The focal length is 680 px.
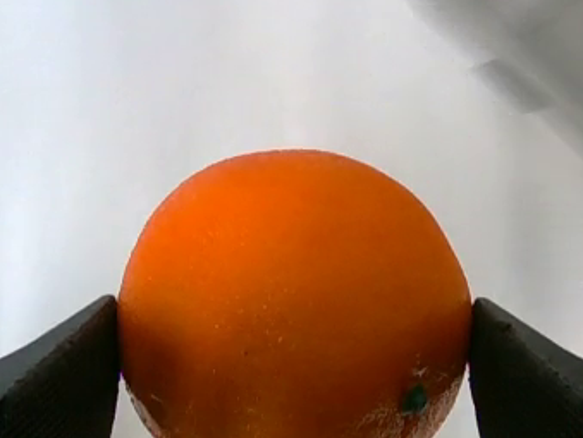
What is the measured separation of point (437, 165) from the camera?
1.411 feet

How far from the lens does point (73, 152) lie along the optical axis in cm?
61.7

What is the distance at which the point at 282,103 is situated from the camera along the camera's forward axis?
50.4cm

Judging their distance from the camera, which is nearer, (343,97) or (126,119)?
(343,97)

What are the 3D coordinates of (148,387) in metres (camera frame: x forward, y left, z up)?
(0.136, 0.029, -0.035)

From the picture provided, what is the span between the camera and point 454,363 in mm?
140

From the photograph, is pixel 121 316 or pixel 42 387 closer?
pixel 42 387

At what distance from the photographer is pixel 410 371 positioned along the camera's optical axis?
0.429 feet

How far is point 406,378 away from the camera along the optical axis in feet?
0.427

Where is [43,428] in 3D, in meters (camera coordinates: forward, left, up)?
(0.114, 0.043, -0.036)

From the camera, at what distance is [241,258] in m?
0.129

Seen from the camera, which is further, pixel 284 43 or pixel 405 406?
pixel 284 43

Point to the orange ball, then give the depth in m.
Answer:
(291, 284), 0.127 m

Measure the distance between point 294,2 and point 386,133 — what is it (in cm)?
13.7

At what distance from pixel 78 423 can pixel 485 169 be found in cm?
33.3

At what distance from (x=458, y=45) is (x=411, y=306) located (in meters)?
0.344

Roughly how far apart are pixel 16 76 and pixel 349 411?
655 millimetres

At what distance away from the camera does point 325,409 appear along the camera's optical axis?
0.126 meters
